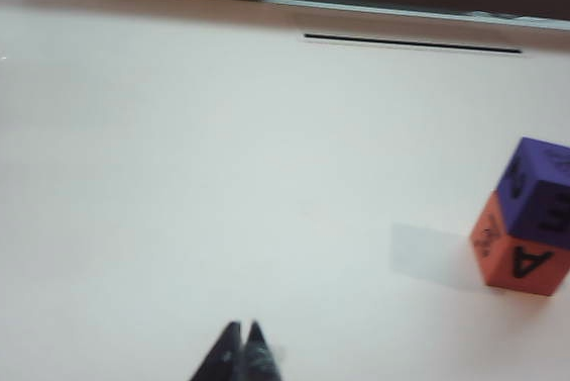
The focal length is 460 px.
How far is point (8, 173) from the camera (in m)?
0.360
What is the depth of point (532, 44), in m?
0.800
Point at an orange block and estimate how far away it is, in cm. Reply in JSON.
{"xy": [518, 254], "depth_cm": 32.1}
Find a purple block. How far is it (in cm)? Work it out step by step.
Location: (552, 193)
Opposite edges: (541, 242), (563, 146)
Apparent span = √((563 - 541)² + (242 - 146)²) = 98 px
True span ≈ 6.7 cm
Depth = focal length × true span / apparent span = 460 × 6.7 / 98 = 31.4 cm
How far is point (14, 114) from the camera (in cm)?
42.0
